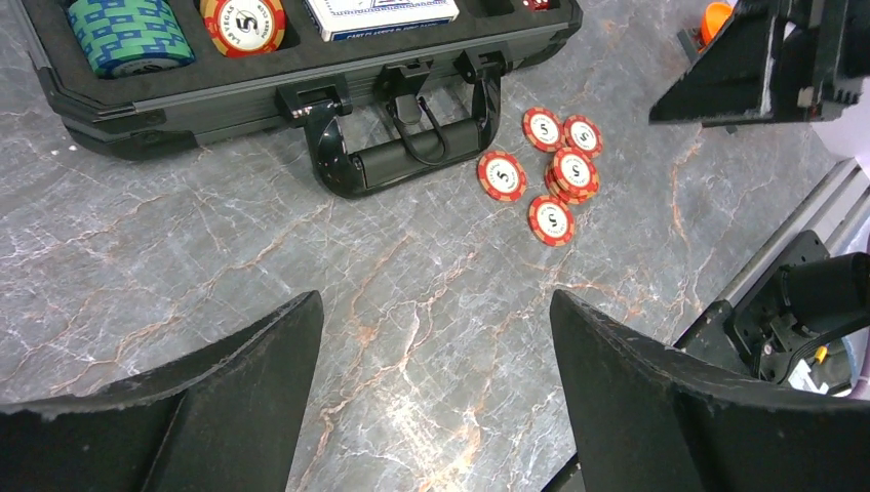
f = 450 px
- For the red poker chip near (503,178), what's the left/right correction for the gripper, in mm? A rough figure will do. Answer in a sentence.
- The side-to-side move that centers the gripper on the red poker chip near (503,178) is 47 mm right.
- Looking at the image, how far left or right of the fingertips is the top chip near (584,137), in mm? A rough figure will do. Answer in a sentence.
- Measured sideways from the fingers, the position of the top chip near (584,137) is 121 mm right.
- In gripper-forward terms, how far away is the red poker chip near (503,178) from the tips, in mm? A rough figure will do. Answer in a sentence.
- The along-axis distance from the fingertips to the red poker chip near (503,178) works out to 160 mm.
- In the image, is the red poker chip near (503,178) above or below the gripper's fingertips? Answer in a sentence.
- In the image, the red poker chip near (503,178) is above the gripper's fingertips.
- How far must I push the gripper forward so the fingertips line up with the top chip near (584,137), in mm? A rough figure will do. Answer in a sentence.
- The forward offset of the top chip near (584,137) from the gripper's fingertips along the approach axis is 221 mm.
